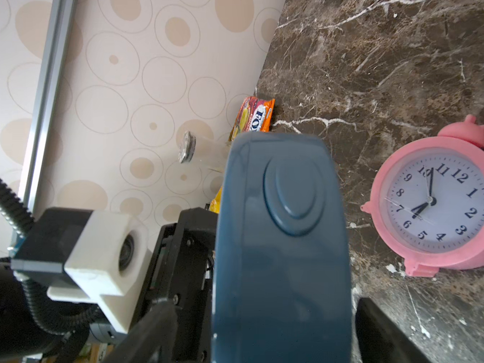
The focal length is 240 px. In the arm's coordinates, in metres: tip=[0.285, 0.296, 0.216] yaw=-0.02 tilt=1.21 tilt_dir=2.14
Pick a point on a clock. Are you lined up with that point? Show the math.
Clock: pixel (443, 206)
Where the gripper would land, going straight down: (470, 304)
Gap right in the picture ≈ 0.011 m, ignoring height (the point only appears left of the landing spot because of the viewpoint)
Gap up in the picture ≈ 0.071 m
Picture right, in the arm's axes = (cos(yaw), sin(yaw)) = (cos(-0.02), sin(-0.02)) = (1.000, -0.020)
Picture up, in the arm's axes = (-sin(yaw), cos(yaw)) = (0.020, 1.000)
Move = gap right × picture right + gap up × picture up = 0.011 × (1.000, -0.020) + 0.071 × (0.020, 1.000) = (0.012, 0.071) m
Goal = tip + move = (0.285, 0.296) + (0.012, 0.071) = (0.297, 0.367) m
Length of the move = √(0.012² + 0.071²) = 0.072 m
Lined up (within 0.02 m)? 0.072 ≥ 0.02, so no
